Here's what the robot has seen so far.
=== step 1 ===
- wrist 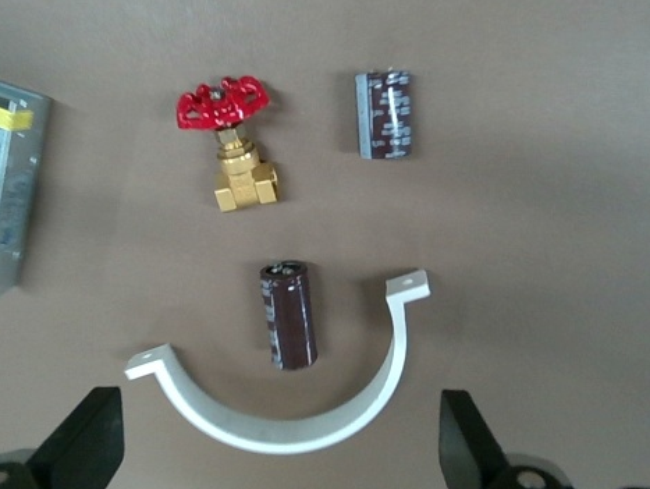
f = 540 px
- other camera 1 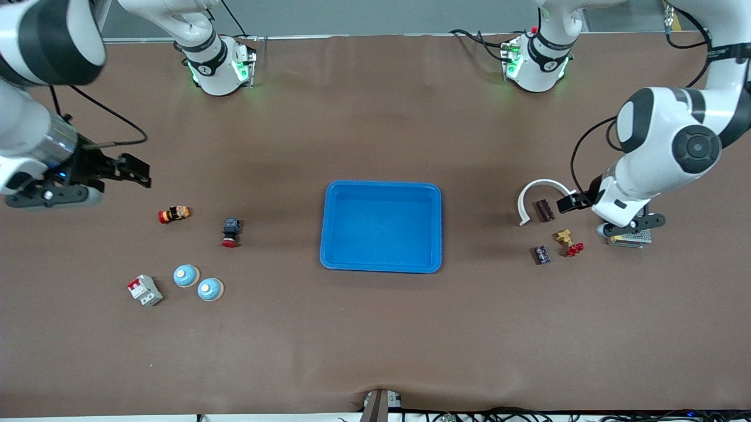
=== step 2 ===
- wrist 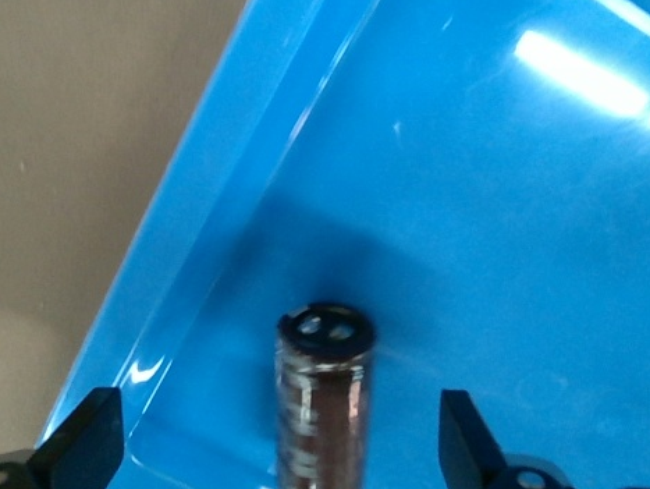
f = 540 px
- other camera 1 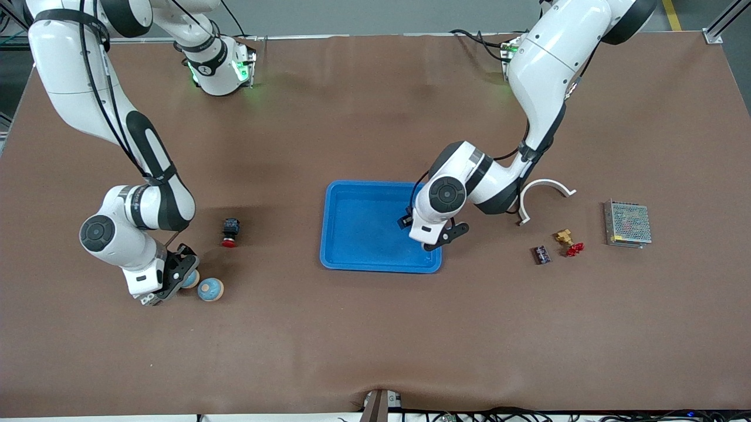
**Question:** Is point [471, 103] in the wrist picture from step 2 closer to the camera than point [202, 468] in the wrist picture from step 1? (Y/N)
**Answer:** Y

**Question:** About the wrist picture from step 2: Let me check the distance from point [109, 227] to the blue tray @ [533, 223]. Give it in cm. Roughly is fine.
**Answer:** 13 cm

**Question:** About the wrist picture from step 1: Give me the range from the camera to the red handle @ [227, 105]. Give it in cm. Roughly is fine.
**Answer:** 27 cm

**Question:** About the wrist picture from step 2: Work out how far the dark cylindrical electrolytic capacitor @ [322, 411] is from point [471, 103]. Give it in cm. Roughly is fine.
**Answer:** 10 cm

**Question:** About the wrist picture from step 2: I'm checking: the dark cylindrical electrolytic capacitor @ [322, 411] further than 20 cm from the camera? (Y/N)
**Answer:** N

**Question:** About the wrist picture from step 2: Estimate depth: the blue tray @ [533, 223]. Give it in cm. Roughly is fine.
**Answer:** 16 cm

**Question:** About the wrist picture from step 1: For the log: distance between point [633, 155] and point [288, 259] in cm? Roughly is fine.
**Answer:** 22 cm

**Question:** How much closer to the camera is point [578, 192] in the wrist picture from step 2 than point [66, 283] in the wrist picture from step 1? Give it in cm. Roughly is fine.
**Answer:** 20 cm

